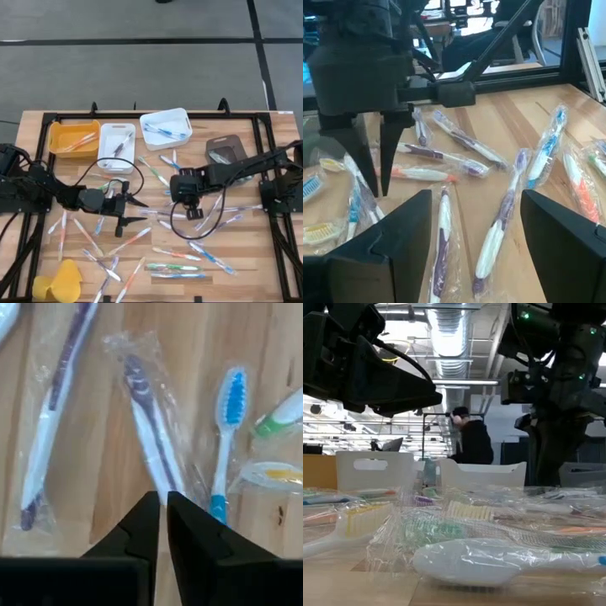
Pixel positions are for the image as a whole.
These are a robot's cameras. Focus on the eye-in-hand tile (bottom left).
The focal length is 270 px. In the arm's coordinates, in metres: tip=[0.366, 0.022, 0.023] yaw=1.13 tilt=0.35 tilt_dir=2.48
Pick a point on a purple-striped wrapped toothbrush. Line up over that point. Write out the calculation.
Purple-striped wrapped toothbrush: pixel (146, 429)
Where the gripper would land: (151, 490)
Offset right in the image ≈ -0.004 m
Offset up in the image ≈ 0.031 m
Image right, in the arm's axes = (cos(yaw), sin(yaw)) = (cos(1.13), sin(1.13)) = (0.427, 0.904)
Image up, in the arm's axes = (-sin(yaw), cos(yaw)) = (-0.904, 0.427)
Move = offset right · image right + offset up · image up = -0.004 · (0.427, 0.904) + 0.031 · (-0.904, 0.427) = (-0.030, 0.010) m
Goal = tip + move = (0.366, 0.022) + (-0.030, 0.010) = (0.336, 0.032) m
Length of the move = √((-0.030)² + 0.010²) = 0.032 m
Already lined up (within 0.02 m)? 0.032 ≥ 0.02, so no
